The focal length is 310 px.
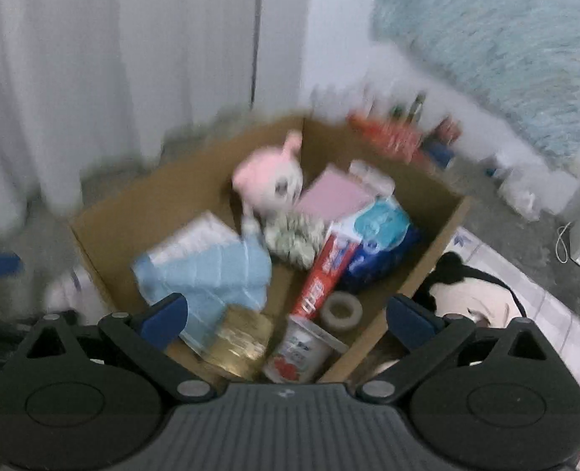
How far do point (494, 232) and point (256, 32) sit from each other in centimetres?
135.5

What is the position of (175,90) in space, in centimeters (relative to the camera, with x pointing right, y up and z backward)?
(-46.2, 58.1, -110.7)

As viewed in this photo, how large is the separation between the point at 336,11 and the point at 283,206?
46.28 inches

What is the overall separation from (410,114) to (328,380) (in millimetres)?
1550

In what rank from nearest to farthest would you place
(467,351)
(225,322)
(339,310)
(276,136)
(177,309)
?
(467,351) → (177,309) → (225,322) → (339,310) → (276,136)

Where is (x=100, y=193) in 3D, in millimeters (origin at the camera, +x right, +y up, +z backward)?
(-705, 152, -1012)

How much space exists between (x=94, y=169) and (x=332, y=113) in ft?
3.523

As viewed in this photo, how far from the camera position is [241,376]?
0.924ft

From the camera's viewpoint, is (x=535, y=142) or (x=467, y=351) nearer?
(x=467, y=351)

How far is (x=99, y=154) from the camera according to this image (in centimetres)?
102.6

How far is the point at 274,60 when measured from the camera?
1.265 meters

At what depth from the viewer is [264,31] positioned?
1.193 meters

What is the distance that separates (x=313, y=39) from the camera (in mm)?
1129

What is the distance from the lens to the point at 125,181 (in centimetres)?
107.0

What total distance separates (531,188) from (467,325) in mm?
1609

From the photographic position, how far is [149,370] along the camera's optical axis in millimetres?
62

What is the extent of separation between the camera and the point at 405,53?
135.2 cm

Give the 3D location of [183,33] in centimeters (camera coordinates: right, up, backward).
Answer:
(-40.6, 76.4, -96.3)

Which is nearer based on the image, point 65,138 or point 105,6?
point 105,6

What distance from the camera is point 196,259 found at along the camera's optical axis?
335 mm

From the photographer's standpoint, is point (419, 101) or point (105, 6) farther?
point (419, 101)

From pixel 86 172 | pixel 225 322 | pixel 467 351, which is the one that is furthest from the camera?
pixel 86 172

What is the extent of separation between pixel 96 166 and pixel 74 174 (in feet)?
0.390
